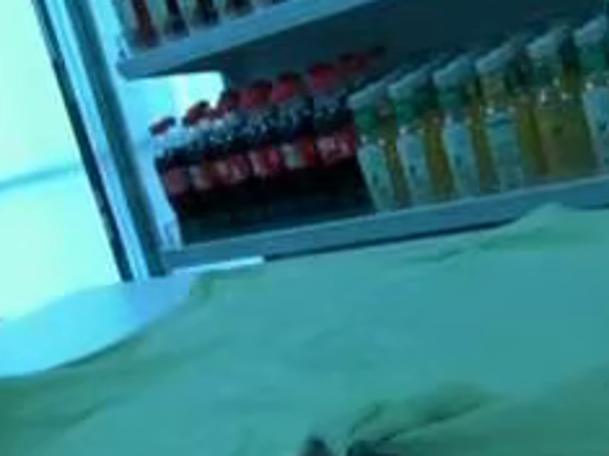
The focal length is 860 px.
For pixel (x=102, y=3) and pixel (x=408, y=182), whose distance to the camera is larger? pixel (x=102, y=3)
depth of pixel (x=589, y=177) ~117.2 cm
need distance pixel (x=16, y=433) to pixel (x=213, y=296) ~28.6 cm
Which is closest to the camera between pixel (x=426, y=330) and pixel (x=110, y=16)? pixel (x=426, y=330)
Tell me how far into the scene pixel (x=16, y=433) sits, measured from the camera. ~54.7 cm
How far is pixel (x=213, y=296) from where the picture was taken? ~80.7 cm
